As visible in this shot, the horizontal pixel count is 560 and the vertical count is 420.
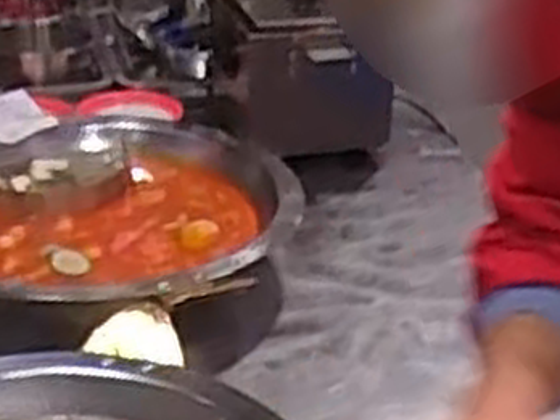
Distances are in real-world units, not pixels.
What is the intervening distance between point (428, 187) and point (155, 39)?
603 mm

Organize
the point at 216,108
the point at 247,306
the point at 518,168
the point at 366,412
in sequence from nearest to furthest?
the point at 518,168 → the point at 366,412 → the point at 247,306 → the point at 216,108

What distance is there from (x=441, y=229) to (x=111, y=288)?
0.457m

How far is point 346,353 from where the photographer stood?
4.233 ft

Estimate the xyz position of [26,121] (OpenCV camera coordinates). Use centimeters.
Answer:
(-30.2, -10.5, 157.7)

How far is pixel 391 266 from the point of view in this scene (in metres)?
1.449

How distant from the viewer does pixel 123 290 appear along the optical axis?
119.3 centimetres

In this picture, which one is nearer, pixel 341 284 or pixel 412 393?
pixel 412 393

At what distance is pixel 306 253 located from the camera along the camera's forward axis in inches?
57.85

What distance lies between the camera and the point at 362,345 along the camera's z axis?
129.5 cm

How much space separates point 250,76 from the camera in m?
1.676

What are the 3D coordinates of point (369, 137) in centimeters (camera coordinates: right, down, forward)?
(11.7, -9.5, 167.5)

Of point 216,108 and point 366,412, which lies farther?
point 216,108

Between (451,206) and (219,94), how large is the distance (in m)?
0.461

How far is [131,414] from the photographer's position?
1064mm

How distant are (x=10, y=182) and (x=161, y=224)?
182 mm

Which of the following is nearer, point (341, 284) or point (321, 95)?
point (341, 284)

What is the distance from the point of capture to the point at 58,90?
1741 millimetres

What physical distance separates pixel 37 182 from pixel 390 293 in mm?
423

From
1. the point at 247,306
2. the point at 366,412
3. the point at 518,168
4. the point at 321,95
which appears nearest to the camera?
the point at 518,168

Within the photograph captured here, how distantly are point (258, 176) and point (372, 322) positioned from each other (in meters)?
0.233

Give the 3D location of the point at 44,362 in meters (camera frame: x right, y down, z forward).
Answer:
(-0.196, 0.128, 1.081)

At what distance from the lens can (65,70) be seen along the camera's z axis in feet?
6.043
